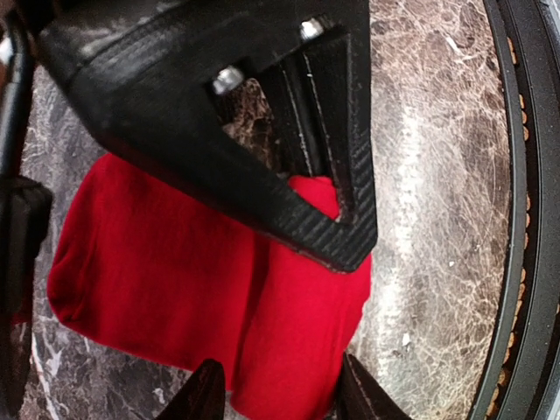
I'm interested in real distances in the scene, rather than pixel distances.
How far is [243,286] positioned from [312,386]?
0.138 feet

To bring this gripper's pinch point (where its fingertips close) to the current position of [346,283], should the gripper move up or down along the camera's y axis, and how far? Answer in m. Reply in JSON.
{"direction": "up", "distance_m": 0.031}

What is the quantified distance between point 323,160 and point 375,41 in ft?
0.252

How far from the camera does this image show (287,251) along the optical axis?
3.16 inches

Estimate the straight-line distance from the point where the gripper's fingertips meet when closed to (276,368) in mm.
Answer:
14

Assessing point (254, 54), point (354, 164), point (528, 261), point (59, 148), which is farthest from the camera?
point (59, 148)

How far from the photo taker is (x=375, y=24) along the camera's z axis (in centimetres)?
11.5

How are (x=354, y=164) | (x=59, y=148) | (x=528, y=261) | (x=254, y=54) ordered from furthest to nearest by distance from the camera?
1. (x=59, y=148)
2. (x=528, y=261)
3. (x=354, y=164)
4. (x=254, y=54)

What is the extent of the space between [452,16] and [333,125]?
117 mm

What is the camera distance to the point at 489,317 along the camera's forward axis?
97mm

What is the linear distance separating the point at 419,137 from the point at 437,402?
11.1 centimetres

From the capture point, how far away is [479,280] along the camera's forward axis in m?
0.099

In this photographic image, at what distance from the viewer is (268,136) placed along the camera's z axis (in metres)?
0.114

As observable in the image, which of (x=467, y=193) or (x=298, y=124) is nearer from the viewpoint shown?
(x=298, y=124)

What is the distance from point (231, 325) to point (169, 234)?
0.041 m

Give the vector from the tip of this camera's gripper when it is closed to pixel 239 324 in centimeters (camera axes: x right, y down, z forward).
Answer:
(-1.4, -1.2, 1.1)

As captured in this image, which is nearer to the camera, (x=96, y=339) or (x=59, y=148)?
(x=96, y=339)

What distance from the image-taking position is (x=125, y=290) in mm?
108

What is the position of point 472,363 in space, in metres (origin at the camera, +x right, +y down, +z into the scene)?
(0.083, 0.064, 0.096)

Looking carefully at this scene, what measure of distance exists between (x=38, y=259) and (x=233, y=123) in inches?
4.78

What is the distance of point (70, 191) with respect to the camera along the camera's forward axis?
0.123 meters

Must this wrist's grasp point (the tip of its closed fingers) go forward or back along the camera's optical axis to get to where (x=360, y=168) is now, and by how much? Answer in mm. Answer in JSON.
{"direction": "back", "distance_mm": 18}

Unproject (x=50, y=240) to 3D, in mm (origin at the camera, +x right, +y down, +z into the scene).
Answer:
(-111, 14, 122)

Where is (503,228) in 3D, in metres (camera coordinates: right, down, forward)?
(0.096, 0.007, 0.100)

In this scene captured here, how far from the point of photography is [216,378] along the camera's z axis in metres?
0.076

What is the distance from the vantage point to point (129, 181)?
11.2 centimetres
